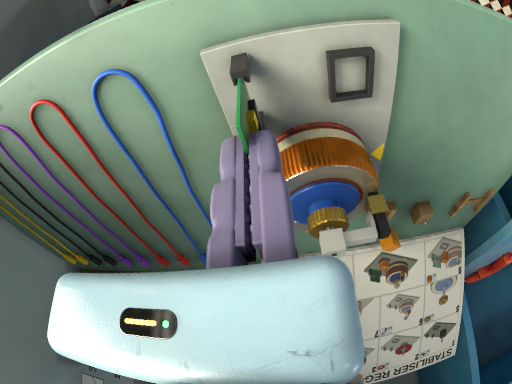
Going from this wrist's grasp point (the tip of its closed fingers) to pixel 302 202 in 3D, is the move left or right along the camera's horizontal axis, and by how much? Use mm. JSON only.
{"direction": "right", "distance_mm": 36}

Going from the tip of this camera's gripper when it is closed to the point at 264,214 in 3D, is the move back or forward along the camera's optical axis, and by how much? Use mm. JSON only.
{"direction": "back", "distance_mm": 35}

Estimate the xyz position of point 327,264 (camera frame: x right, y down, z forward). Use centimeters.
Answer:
(1.7, 1.7, 5.5)

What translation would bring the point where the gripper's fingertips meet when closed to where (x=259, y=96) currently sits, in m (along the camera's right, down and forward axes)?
(0.004, -0.041, 0.038)

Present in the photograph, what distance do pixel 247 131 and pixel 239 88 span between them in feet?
0.076

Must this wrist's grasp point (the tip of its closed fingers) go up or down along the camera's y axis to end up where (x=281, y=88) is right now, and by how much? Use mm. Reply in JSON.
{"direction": "up", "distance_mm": 45}

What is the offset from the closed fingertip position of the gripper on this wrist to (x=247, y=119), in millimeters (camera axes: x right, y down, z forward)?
(-2, -11, -7)

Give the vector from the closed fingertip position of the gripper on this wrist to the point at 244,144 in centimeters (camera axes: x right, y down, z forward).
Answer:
(-0.3, 0.2, -1.6)

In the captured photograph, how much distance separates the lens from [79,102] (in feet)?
0.500

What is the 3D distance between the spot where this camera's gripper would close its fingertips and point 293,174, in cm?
5.0

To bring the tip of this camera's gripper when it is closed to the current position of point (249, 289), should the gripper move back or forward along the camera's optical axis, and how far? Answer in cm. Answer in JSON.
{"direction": "back", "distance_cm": 6.2}

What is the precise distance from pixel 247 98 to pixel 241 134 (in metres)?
0.041

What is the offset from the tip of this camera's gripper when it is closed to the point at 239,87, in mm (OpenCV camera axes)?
(-6, -28, -4)

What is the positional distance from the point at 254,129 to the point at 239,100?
0.016 meters

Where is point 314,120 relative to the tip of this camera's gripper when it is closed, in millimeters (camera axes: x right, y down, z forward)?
(45, -30, 56)

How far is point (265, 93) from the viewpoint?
0.504 ft

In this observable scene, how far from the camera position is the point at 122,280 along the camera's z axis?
64 mm

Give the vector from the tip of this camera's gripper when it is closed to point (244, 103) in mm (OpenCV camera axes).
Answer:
(-3, -20, -3)

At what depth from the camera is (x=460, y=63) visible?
0.130 m

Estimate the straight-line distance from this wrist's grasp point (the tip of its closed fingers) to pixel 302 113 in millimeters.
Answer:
70
